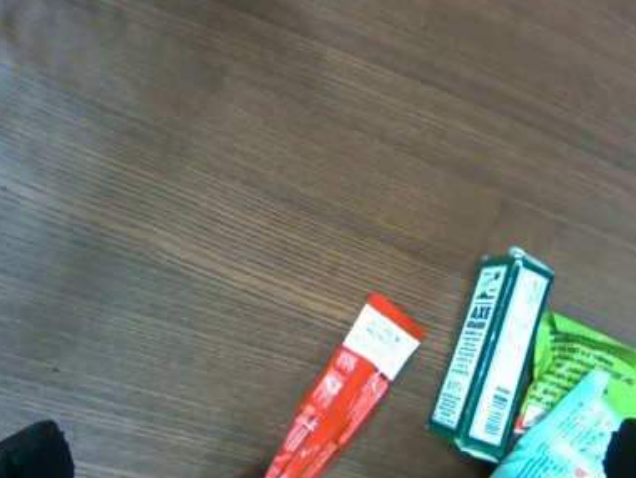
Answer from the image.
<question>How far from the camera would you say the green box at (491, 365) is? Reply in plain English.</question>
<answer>Seen from the camera, the green box at (491, 365) lies at a depth of 25.2 cm.</answer>
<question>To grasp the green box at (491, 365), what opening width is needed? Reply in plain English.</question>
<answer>The green box at (491, 365) measures 3.7 cm across.</answer>
